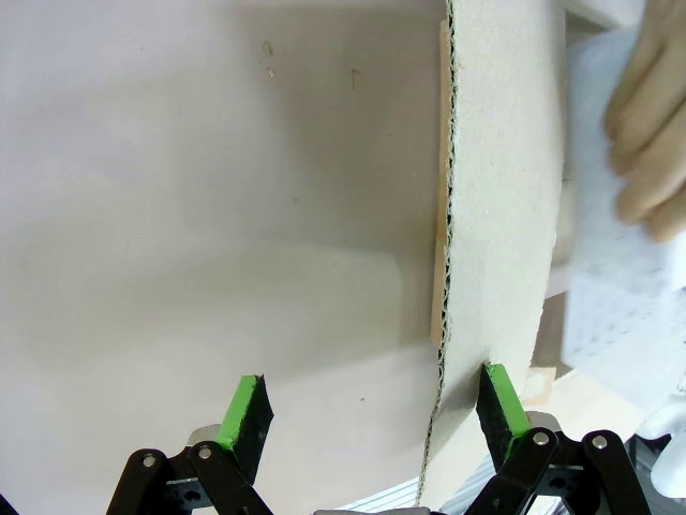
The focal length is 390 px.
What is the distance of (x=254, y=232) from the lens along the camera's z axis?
0.771 feet

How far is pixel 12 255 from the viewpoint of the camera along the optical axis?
0.176 m

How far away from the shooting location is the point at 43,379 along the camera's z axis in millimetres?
207

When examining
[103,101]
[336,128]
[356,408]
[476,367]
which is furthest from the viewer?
[356,408]

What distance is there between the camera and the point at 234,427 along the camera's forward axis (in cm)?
10.8

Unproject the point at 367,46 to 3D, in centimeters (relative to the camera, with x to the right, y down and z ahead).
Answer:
(1.5, -13.7, 22.0)

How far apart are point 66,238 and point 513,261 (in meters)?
0.235

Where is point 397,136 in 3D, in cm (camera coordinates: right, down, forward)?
(3.6, -8.5, 25.0)

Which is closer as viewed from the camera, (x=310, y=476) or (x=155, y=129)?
(x=155, y=129)

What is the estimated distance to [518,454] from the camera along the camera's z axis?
84 millimetres

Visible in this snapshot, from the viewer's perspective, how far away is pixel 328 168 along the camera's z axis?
239mm

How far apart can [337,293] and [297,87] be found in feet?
0.462

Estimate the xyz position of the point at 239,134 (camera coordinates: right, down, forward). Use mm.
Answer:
(-60, -74, 211)

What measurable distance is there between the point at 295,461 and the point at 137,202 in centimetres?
25.8

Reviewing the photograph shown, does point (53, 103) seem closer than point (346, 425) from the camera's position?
Yes

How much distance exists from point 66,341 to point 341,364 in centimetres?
20.4

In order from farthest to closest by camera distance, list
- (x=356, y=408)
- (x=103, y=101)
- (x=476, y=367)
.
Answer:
1. (x=356, y=408)
2. (x=103, y=101)
3. (x=476, y=367)

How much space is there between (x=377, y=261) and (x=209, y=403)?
0.537ft

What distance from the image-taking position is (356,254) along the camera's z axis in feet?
0.882

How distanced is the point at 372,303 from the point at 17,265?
0.818ft

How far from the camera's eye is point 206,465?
0.089 m

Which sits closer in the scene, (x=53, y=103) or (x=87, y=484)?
(x=53, y=103)

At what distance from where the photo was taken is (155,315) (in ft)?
0.746
